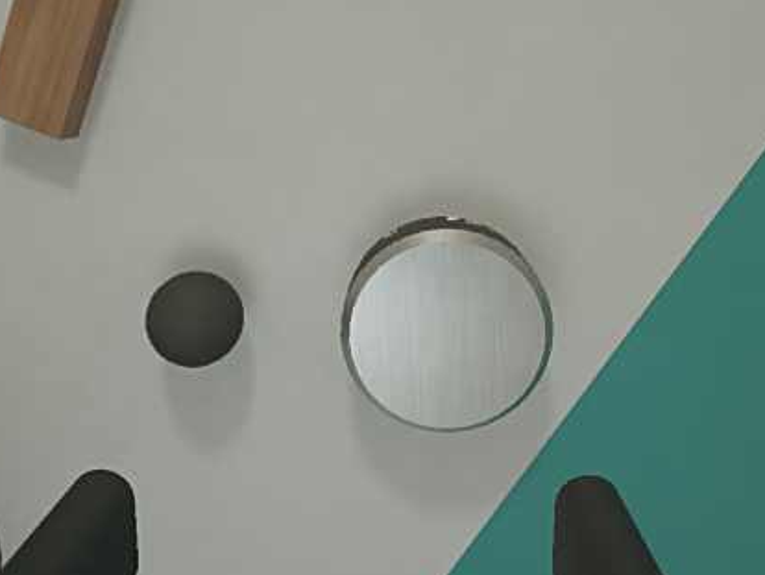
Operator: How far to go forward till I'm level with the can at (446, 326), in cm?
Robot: Around 14.8 cm forward.
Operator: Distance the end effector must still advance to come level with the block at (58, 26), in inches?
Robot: Around 6.5 in to go.
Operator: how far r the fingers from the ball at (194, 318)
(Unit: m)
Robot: The gap is 0.162 m.
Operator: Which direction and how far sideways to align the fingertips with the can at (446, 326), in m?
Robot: That's 0.028 m right.
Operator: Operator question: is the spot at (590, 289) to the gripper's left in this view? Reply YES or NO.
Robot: NO.
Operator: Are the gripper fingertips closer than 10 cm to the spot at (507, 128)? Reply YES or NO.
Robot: NO.
